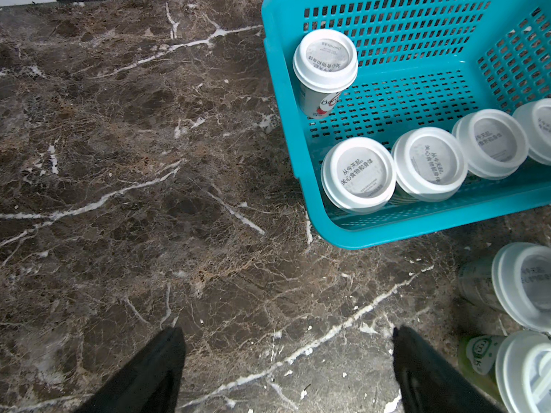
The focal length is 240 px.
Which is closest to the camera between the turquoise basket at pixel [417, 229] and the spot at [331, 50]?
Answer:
turquoise basket at pixel [417, 229]
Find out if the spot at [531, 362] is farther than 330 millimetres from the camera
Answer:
No
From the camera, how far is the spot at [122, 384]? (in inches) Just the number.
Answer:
2.8
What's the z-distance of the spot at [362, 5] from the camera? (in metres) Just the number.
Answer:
0.272
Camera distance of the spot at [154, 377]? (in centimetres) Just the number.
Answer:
8.0
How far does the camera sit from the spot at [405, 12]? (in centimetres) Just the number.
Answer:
28.7
